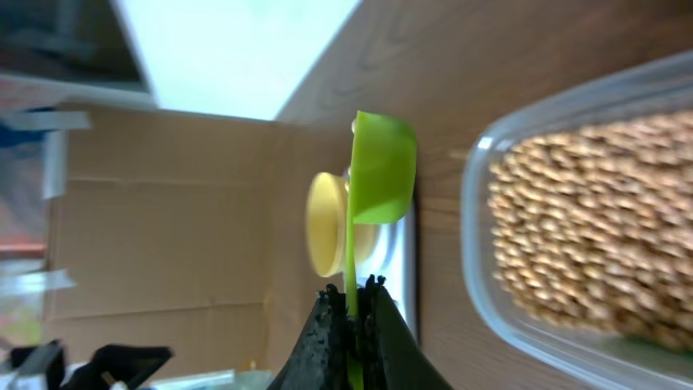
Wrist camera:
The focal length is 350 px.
- Seen from the camera, which is farther off, the surface at (x=195, y=308) or the surface at (x=592, y=301)? Tell me briefly.
- Looks like the surface at (x=195, y=308).
- Depth estimate for the surface at (x=131, y=374), please. Tell me briefly.
- About 432 millimetres from the camera.
- Which is more close to camera, the surface at (x=491, y=373) or the surface at (x=543, y=190)? Answer in a sentence.
- The surface at (x=543, y=190) is closer to the camera.
- 67 millimetres: is the surface at (x=650, y=109) farther than that from the camera?
- yes
- Check whether the distance from the camera to the surface at (x=564, y=268) is below 400 millimetres.
- yes
- Give me the direct distance from the surface at (x=491, y=373) to the surface at (x=650, y=109). Tell me briefly.
- Around 224 millimetres.
